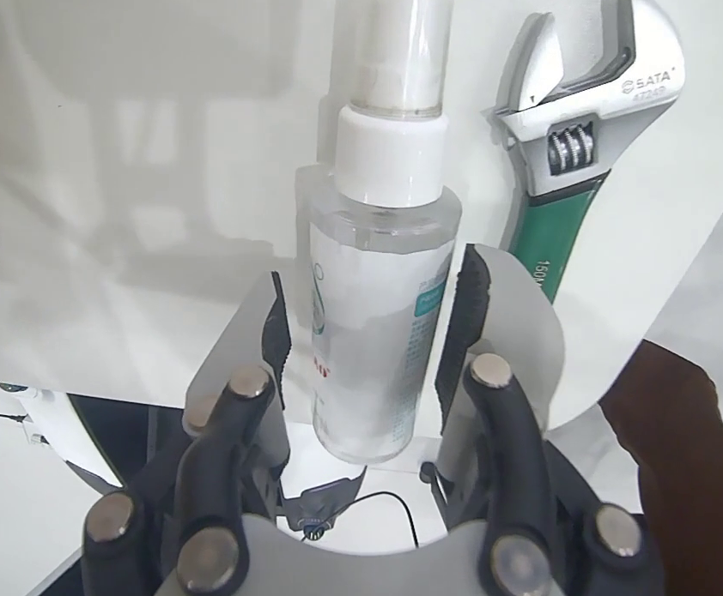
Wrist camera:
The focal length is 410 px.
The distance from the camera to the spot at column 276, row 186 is 5 in.
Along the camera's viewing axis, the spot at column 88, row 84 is 4 in out.
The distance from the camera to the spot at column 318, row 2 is 4 in.
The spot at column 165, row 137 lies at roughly 5 in from the camera.
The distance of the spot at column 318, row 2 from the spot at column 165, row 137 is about 2 in.
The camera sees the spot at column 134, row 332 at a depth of 7 in.
